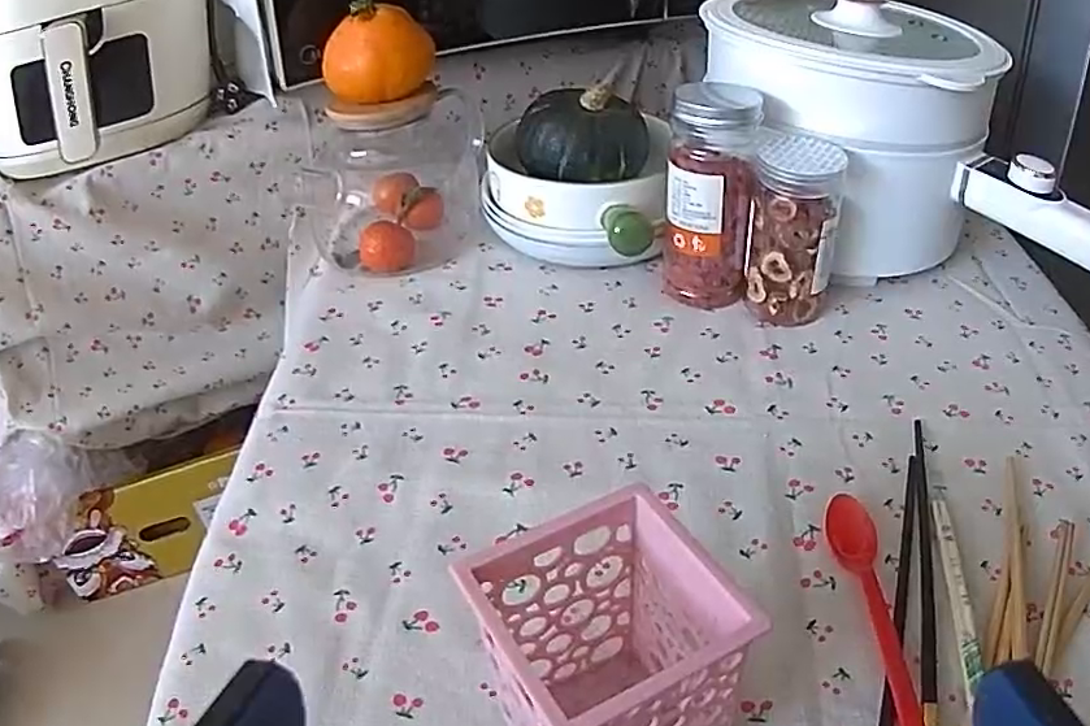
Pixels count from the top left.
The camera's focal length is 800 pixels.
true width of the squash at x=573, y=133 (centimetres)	9.6
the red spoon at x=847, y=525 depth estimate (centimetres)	39.7
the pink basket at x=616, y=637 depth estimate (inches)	12.9
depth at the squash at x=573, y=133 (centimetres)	53.8
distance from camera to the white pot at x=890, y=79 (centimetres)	44.6
